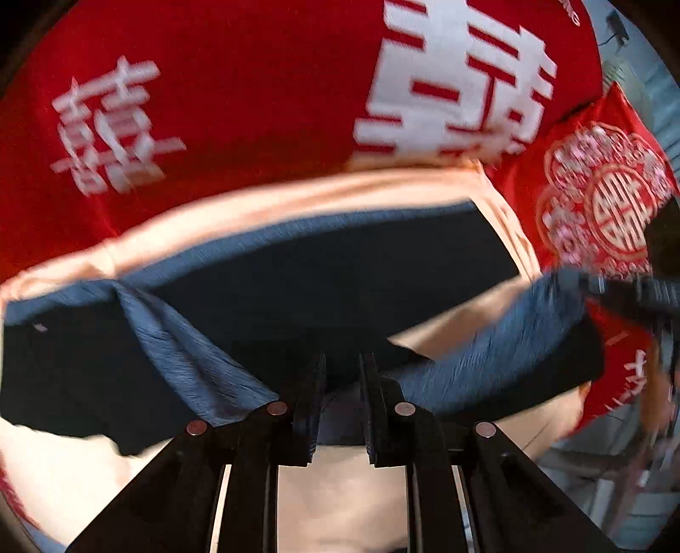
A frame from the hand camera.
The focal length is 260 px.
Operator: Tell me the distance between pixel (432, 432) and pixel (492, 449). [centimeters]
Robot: My estimate is 2.1 cm.
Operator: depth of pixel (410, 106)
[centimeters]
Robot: I'd estimate 22.7 cm.
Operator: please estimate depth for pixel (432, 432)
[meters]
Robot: Depth: 0.072 m.
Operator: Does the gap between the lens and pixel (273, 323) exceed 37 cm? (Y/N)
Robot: N
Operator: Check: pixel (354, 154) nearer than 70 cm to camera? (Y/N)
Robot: Y
